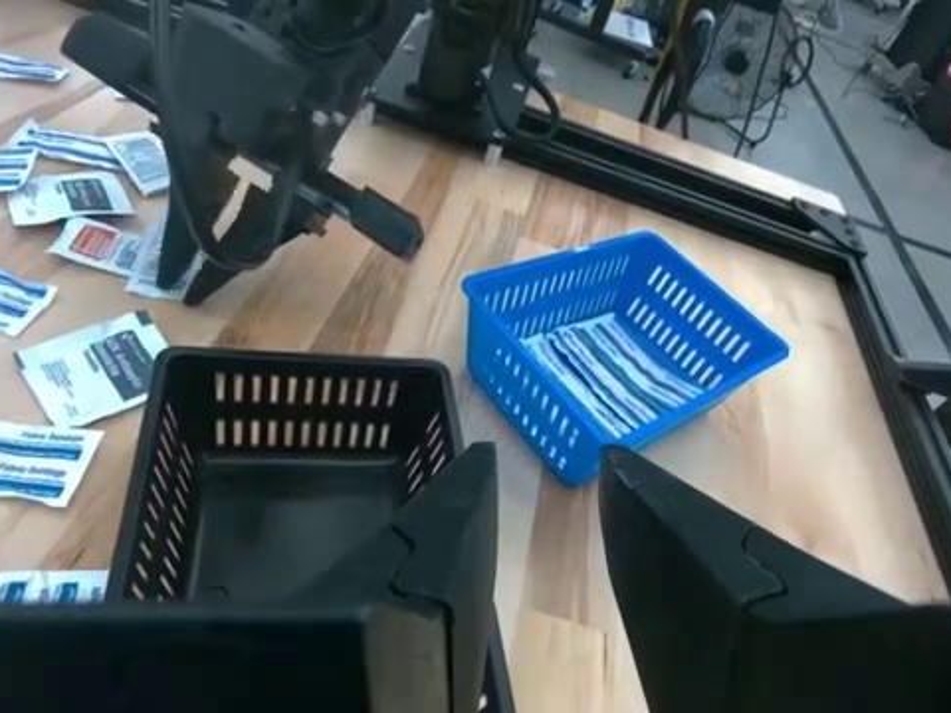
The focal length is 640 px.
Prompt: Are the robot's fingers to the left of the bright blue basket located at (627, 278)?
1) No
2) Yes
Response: 2)

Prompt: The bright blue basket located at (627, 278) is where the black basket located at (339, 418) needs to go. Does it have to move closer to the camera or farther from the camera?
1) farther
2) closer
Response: 1)

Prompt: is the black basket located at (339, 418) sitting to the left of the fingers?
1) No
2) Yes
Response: 2)

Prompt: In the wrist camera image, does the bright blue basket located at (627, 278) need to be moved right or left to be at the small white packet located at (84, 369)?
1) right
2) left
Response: 2)

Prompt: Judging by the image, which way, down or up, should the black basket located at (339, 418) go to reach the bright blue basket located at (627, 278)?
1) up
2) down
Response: 1)

